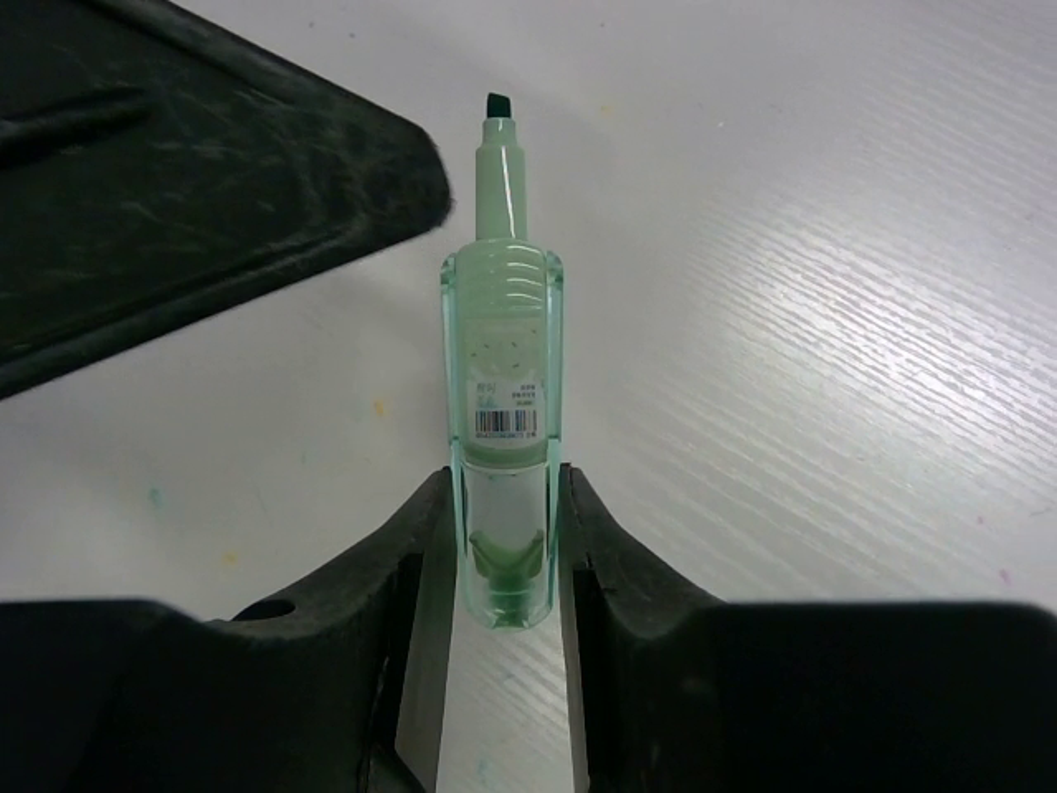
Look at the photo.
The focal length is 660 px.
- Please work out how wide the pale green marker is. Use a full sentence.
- Width-wise, the pale green marker comes in at 2.6 cm.
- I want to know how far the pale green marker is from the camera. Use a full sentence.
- Along the camera's viewing axis, the pale green marker is 14.0 cm out.
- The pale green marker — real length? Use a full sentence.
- Measured end to end, the pale green marker is approximately 11.9 cm.
